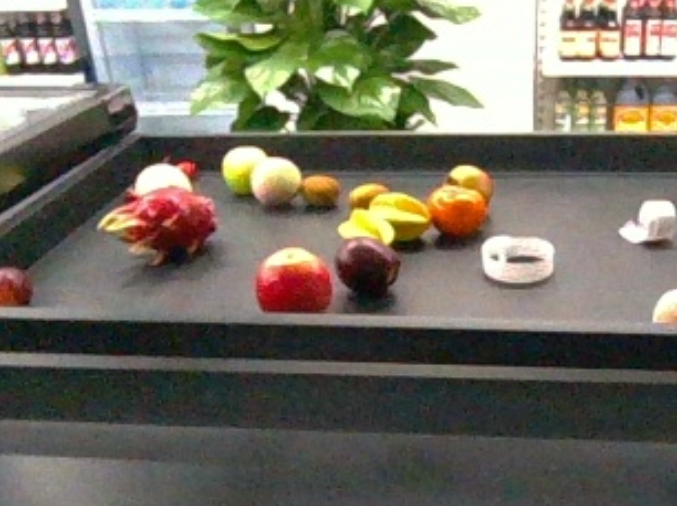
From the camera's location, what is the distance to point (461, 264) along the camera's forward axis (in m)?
1.228

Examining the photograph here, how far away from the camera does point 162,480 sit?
847 mm

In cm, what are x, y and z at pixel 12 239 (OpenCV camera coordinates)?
(-45.0, -1.3, 132.6)

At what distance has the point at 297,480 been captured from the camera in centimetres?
82.1

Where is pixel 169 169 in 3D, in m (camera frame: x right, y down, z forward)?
(-0.268, -0.131, 1.516)

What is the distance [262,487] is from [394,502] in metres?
0.128

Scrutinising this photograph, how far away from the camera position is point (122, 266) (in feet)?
4.356

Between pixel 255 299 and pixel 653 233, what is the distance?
0.565m

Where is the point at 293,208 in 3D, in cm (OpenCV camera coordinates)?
(-6.9, -6.8, 148.4)

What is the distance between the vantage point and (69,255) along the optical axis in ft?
4.555

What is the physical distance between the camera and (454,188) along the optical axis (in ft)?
4.369

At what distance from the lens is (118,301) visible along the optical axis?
4.002ft

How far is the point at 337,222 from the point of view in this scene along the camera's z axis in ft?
4.610

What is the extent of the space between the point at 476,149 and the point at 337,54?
3.196 ft

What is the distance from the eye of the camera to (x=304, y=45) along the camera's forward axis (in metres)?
2.485
